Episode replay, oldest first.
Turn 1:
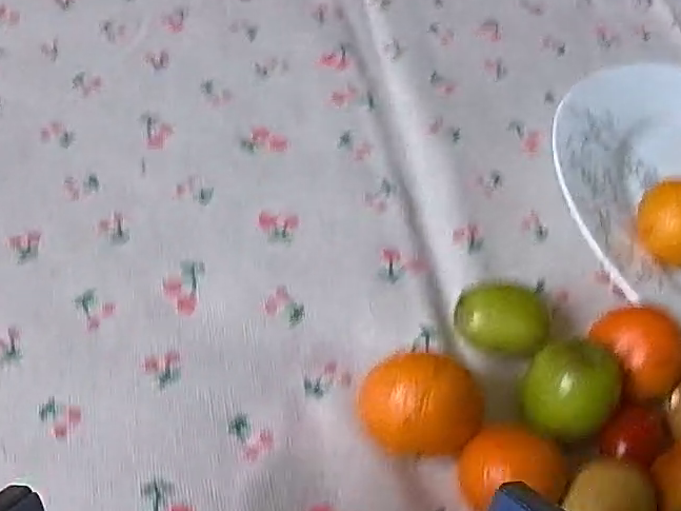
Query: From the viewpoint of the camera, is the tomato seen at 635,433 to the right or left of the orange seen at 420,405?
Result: Right
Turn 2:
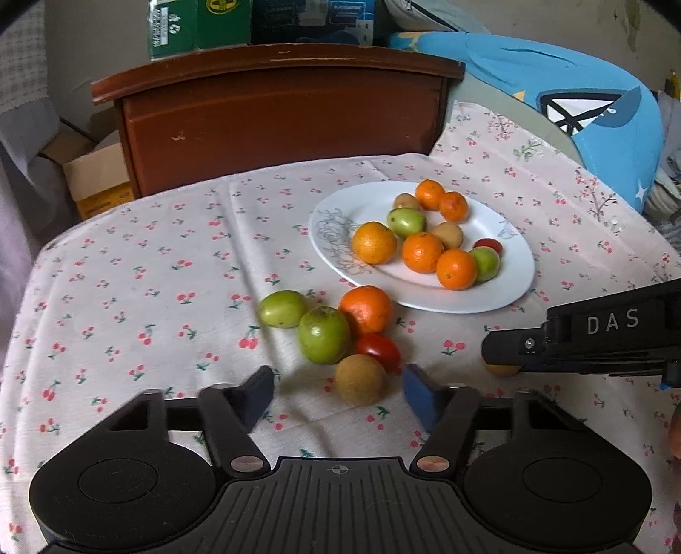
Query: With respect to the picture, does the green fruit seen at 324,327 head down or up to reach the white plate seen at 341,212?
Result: Up
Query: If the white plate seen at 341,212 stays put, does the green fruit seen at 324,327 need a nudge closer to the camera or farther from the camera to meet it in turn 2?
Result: Farther
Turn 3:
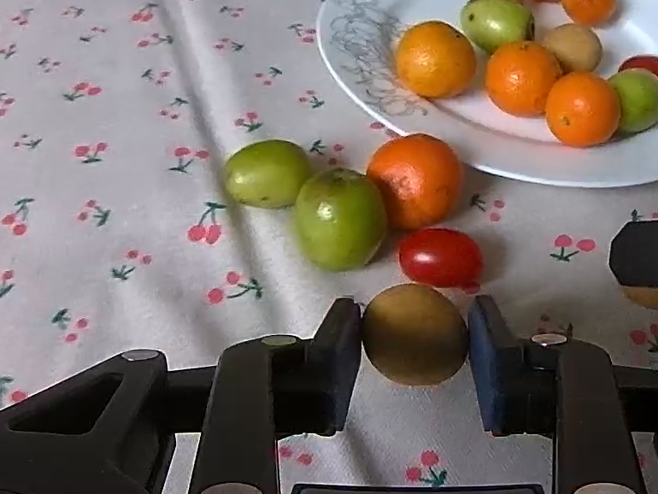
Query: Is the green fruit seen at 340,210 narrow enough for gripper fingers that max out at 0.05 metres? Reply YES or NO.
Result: YES
